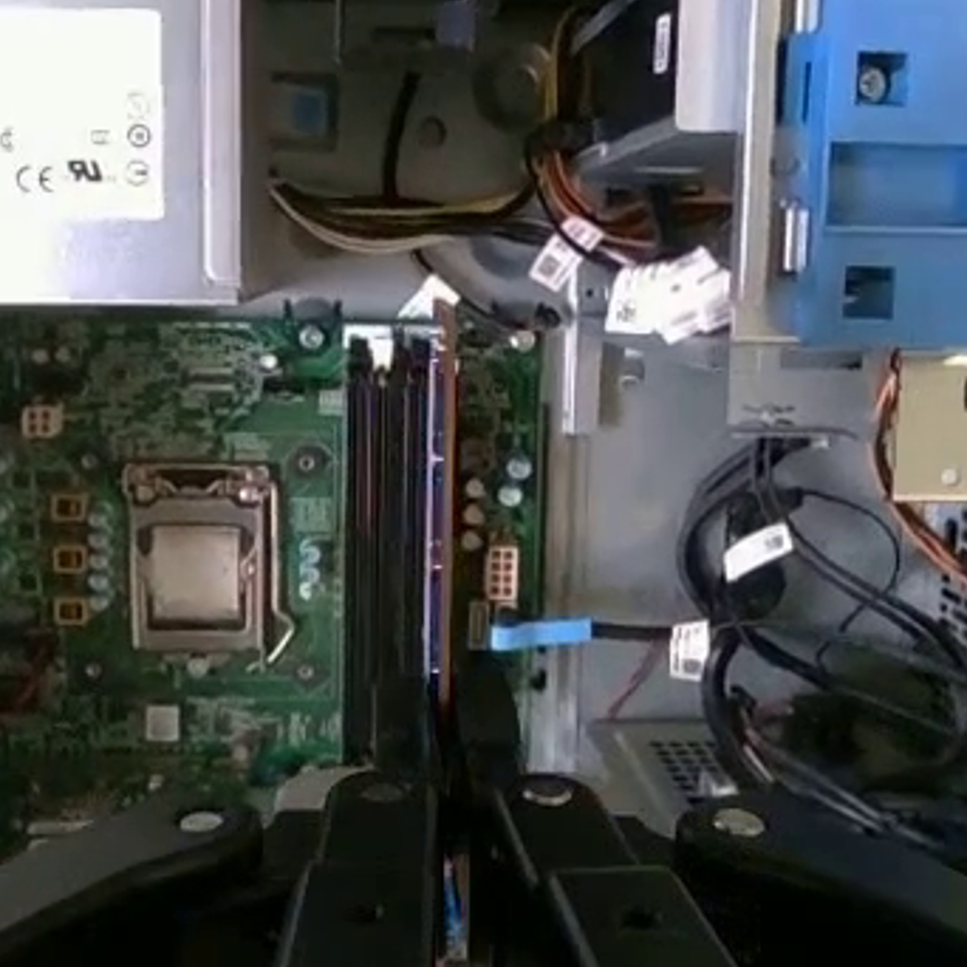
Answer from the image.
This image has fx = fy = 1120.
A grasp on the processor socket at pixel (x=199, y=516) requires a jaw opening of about 5 centimeters.
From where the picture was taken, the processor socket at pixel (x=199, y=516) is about 38 centimeters away.
